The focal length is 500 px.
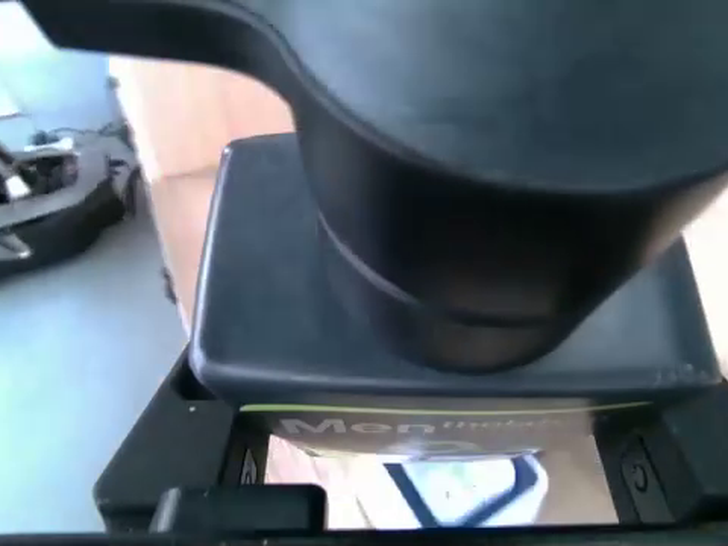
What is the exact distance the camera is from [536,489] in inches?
13.36

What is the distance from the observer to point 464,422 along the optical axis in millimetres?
84

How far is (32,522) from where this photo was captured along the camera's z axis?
3.312 feet

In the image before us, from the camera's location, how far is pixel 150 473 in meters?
0.072

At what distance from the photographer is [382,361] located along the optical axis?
0.230ft

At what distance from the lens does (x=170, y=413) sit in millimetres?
81

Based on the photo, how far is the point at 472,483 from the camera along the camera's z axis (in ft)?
1.002

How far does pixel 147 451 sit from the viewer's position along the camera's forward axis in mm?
75

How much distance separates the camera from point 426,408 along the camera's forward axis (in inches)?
3.01
